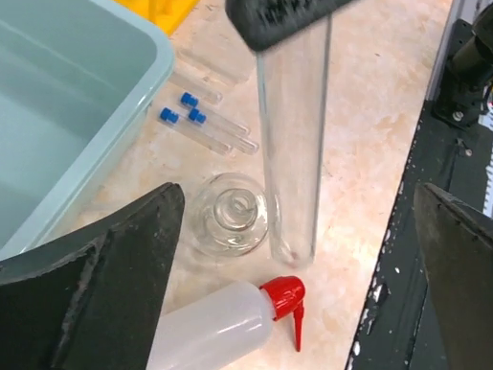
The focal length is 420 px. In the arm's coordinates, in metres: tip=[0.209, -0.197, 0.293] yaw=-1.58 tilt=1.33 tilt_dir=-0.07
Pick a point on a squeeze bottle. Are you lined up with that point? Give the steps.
Squeeze bottle: pixel (210, 333)
Going straight down, the gripper lands at: (224, 285)
Gap right in the image ≈ -0.014 m
Gap up in the image ≈ -0.042 m
Image right, in the arm's axes = (cos(yaw), sin(yaw)) = (cos(-1.58), sin(-1.58)) = (-0.009, -1.000)
Image up, in the arm's axes = (-sin(yaw), cos(yaw)) = (1.000, -0.009)
Move = gap right * image right + gap up * image up = -0.014 * (-0.009, -1.000) + (-0.042) * (1.000, -0.009) = (-0.042, 0.014) m
New position = tip + move = (0.209, -0.197) + (-0.042, 0.014) = (0.167, -0.183) m
Distance to move = sqrt((-0.042)^2 + 0.014^2) = 0.044 m
Lined up (within 0.02 m)? 0.044 >= 0.02, so no
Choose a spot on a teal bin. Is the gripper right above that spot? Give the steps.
Teal bin: pixel (29, 68)
Going straight down, the gripper lands at: (224, 285)
Gap right in the image ≈ -0.215 m
Gap up in the image ≈ 0.198 m
Image right, in the arm's axes = (cos(yaw), sin(yaw)) = (cos(-1.58), sin(-1.58)) = (-0.009, -1.000)
Image up, in the arm's axes = (-sin(yaw), cos(yaw)) = (1.000, -0.009)
Move = gap right * image right + gap up * image up = -0.215 * (-0.009, -1.000) + 0.198 * (1.000, -0.009) = (0.200, 0.213) m
New position = tip + move = (0.209, -0.197) + (0.200, 0.213) = (0.409, 0.016) m
Distance to move = sqrt(0.200^2 + 0.213^2) = 0.292 m
Lined up (within 0.02 m)? 0.292 >= 0.02, so no
